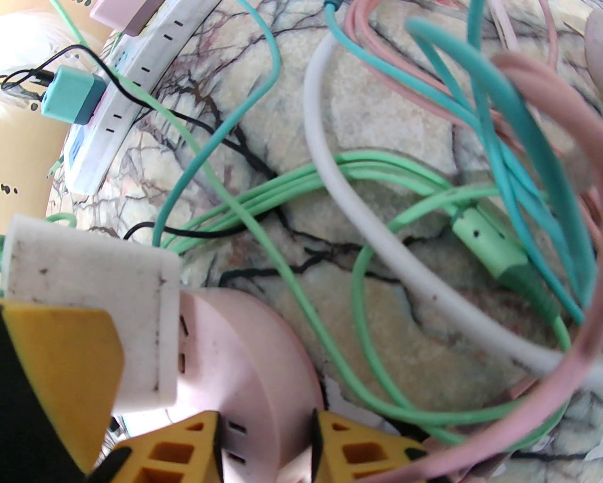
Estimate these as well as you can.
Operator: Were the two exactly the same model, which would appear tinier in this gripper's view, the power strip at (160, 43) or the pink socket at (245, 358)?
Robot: the power strip
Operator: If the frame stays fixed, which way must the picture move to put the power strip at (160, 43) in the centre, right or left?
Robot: right
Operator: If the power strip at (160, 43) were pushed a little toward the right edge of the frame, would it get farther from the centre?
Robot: no
